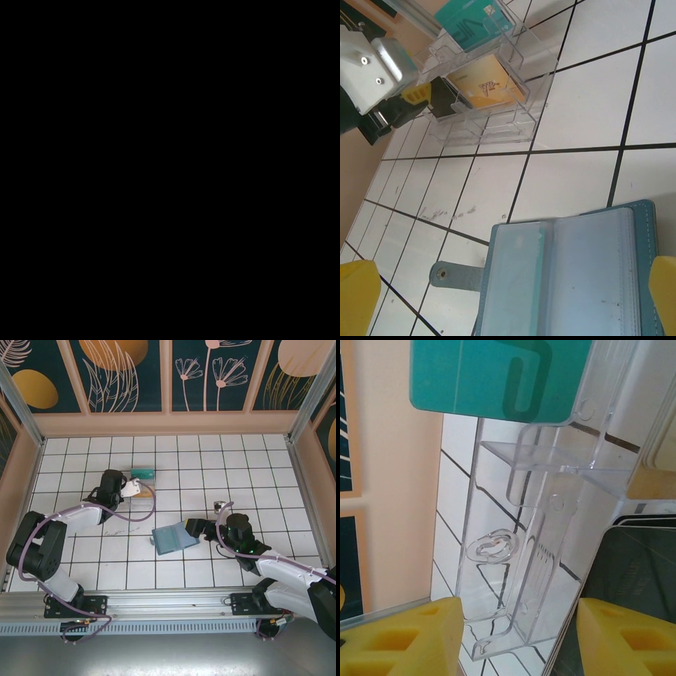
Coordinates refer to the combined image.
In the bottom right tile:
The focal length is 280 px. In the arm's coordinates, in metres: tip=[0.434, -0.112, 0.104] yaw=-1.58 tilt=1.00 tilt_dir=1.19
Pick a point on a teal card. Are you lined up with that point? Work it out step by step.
Teal card: at (495, 375)
Where the gripper would land if it went straight down: (664, 558)
Error right in the image: about -0.002 m
Error up in the image: about 0.074 m
Image right, in the arm's axes = (cos(yaw), sin(yaw)) = (cos(-1.58), sin(-1.58)) = (-0.009, -1.000)
Image up, in the arm's axes = (-sin(yaw), cos(yaw)) = (1.000, -0.009)
Move = error right * image right + error up * image up = -0.002 * (-0.009, -1.000) + 0.074 * (1.000, -0.009) = (0.074, 0.001) m
New position = tip + move = (0.434, -0.112) + (0.074, 0.001) = (0.508, -0.111) m
Length of the move = sqrt(0.074^2 + 0.001^2) = 0.074 m
Lined up (within 0.02 m)? 0.074 >= 0.02, so no
